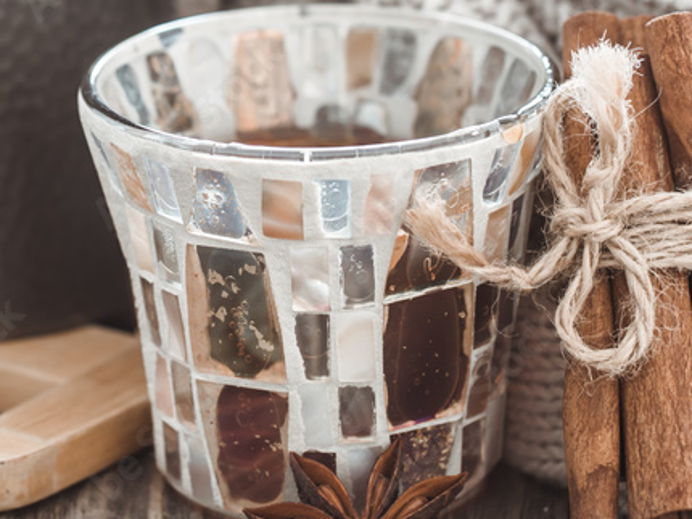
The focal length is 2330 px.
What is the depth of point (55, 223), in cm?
51.4
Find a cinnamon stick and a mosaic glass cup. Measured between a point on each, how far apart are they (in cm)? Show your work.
Cinnamon stick: at (578, 377), depth ≈ 44.3 cm
Mosaic glass cup: at (316, 237), depth ≈ 42.7 cm
Difference in the image plane ≈ 5.8 cm
Depth difference = 44.3 − 42.7 = 1.6 cm
Distance = √(difference in the image plane² + depth difference²) = √(5.8² + 1.6²) = 6.0 cm
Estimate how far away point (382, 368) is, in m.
0.439
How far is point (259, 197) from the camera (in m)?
0.425
